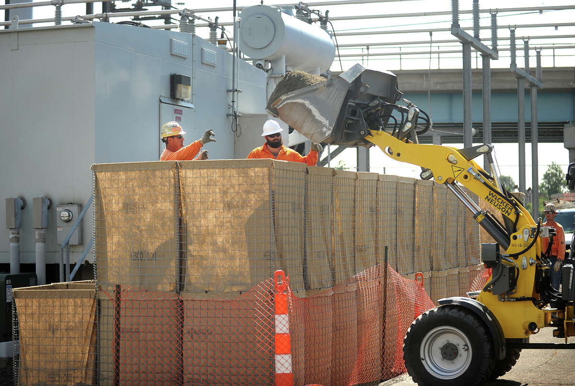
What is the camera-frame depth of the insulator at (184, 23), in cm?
1419.5
